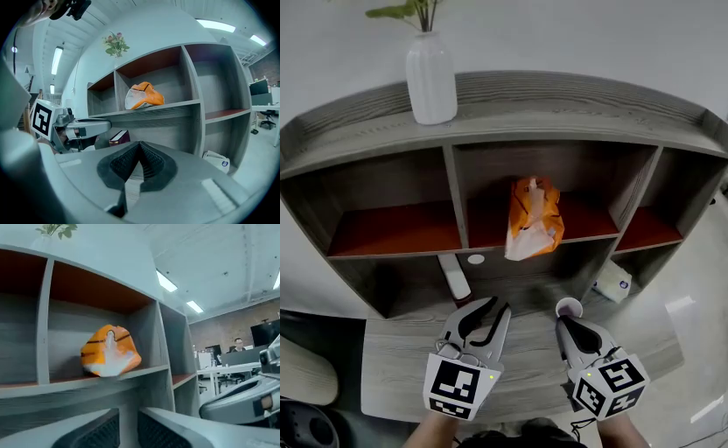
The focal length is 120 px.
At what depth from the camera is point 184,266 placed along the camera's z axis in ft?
8.043

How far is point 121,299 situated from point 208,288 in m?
3.734

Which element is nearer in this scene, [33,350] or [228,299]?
[33,350]

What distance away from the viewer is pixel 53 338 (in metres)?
0.249

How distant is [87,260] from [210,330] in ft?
16.500

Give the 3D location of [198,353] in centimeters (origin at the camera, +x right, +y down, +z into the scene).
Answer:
(121.7, 34.4, 246.4)

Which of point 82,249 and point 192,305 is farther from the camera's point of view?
point 192,305

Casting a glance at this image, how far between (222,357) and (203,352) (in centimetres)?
41.4

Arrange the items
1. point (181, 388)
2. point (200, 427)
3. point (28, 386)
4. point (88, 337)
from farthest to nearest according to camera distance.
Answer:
point (181, 388) → point (88, 337) → point (28, 386) → point (200, 427)

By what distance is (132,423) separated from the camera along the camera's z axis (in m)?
0.349

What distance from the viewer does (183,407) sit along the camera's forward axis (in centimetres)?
53.0

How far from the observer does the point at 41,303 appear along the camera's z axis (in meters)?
0.141

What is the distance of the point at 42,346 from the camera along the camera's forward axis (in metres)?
0.131

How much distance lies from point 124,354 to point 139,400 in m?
0.257

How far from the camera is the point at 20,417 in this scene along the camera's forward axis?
0.140 meters

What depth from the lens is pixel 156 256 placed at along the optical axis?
2.114 metres

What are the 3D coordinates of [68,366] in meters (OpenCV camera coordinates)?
(-0.171, 0.072, 0.259)

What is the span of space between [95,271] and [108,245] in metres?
0.398

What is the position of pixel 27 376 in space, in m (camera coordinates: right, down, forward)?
(-0.227, 0.078, 0.181)

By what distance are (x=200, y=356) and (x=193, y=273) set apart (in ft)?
6.100

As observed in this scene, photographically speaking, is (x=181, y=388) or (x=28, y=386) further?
(x=181, y=388)

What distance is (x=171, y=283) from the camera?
89.35 inches

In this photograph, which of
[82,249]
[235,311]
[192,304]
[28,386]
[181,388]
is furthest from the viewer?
[235,311]
